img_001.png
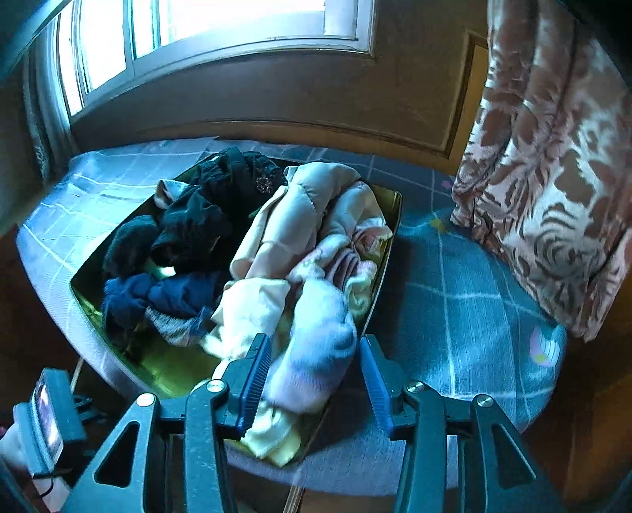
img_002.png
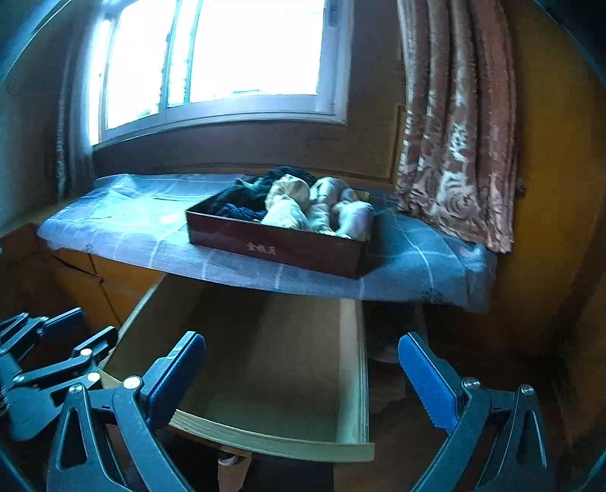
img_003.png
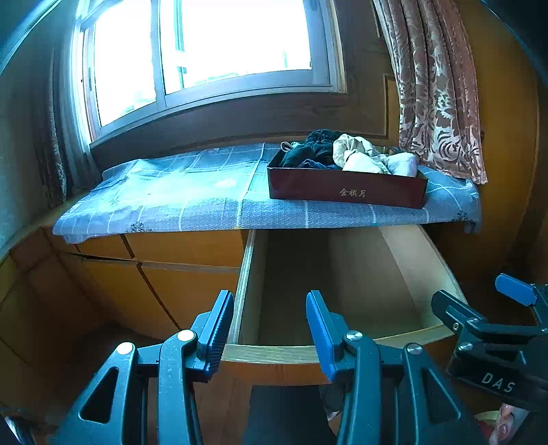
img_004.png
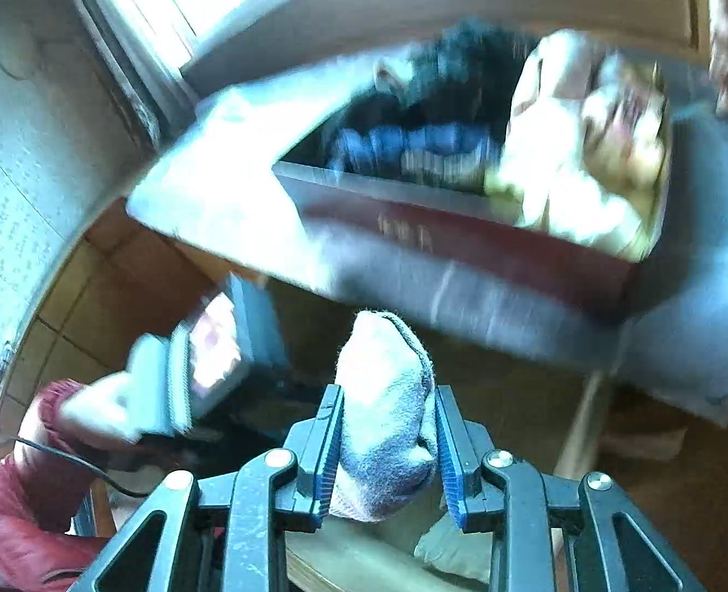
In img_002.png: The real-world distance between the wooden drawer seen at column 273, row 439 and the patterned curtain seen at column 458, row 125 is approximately 21.9 inches.
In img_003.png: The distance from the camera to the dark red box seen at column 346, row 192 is 12.1 inches.
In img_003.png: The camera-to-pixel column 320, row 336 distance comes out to 3.2 inches.
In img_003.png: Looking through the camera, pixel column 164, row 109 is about 29.2 inches away.
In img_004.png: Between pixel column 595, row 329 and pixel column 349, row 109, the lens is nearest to pixel column 595, row 329.
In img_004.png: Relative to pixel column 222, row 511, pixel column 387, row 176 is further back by 6.6 inches.
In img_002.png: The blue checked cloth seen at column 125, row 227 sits 15.0 inches from the camera.
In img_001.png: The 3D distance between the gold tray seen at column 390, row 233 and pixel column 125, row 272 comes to 10.4 inches.
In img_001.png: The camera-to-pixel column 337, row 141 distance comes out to 14.2 inches.
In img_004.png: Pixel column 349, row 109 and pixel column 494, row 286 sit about 7.1 inches from each other.
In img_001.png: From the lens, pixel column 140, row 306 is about 6.7 inches away.
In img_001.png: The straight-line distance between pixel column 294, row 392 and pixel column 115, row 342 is 7.1 inches.
